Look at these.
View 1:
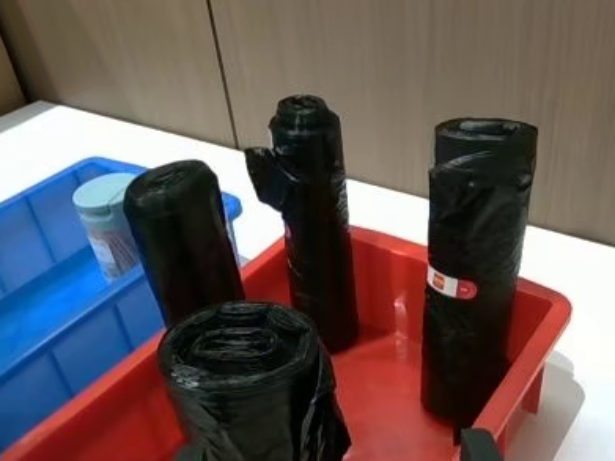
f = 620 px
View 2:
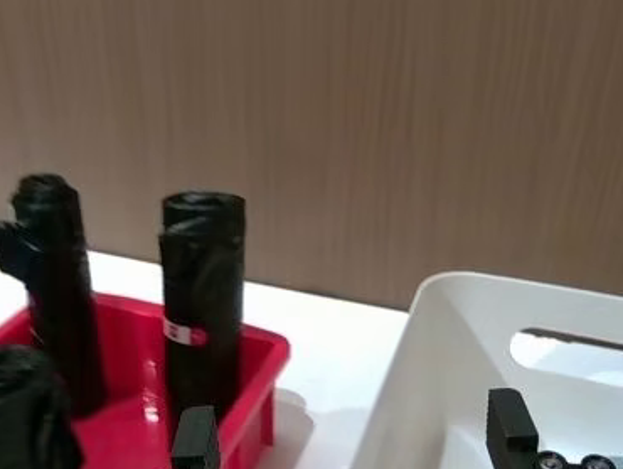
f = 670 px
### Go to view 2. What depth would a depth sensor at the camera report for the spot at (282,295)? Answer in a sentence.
The depth is 597 millimetres.

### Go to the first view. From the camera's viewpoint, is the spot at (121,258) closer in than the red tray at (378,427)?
no

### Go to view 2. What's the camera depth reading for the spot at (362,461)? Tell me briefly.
Maybe 281 millimetres.

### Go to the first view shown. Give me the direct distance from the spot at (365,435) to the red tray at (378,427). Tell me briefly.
approx 9 millimetres

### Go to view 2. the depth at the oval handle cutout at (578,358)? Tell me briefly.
510 millimetres, roughly.

